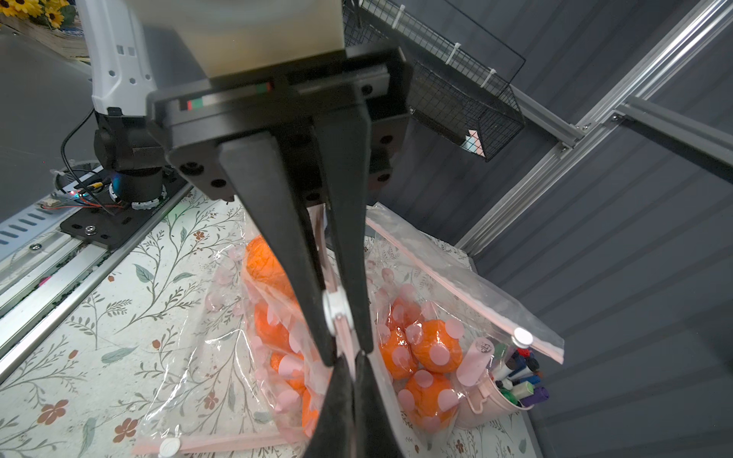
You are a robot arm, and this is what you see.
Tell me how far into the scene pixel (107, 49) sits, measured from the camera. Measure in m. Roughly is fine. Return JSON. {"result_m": 0.28}
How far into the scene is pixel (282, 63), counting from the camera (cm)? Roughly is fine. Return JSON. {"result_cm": 8}
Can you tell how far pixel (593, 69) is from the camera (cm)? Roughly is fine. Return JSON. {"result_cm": 53}
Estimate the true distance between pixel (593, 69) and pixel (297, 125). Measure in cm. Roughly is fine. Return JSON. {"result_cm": 73}
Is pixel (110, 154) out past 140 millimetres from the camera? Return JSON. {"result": true}
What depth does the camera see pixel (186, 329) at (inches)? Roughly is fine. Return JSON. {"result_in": 13}
